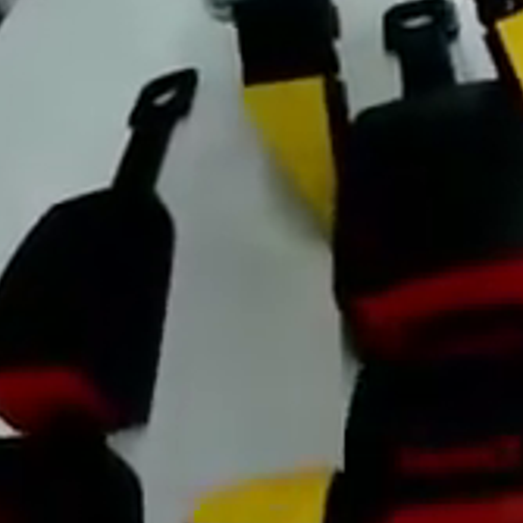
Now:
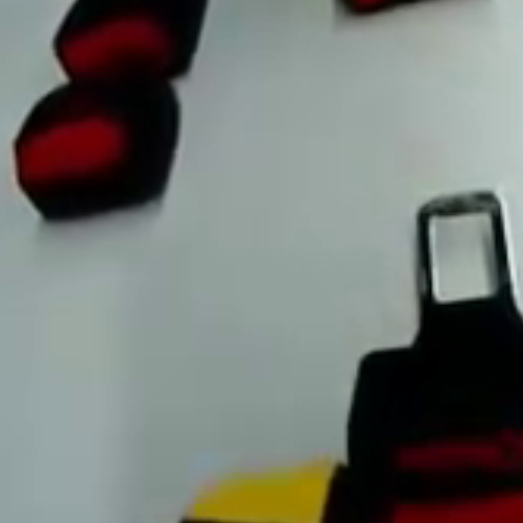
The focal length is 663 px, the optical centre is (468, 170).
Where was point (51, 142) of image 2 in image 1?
out of view
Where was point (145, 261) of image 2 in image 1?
out of view
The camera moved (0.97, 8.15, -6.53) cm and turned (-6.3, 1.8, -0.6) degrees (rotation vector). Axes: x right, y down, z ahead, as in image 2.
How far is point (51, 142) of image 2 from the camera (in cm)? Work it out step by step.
In image 1: out of view, so can't triangulate
Depth by eye ≈ 16.5 cm
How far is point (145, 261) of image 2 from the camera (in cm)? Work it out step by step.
In image 1: out of view, so can't triangulate
Depth by eye ≈ 17.4 cm
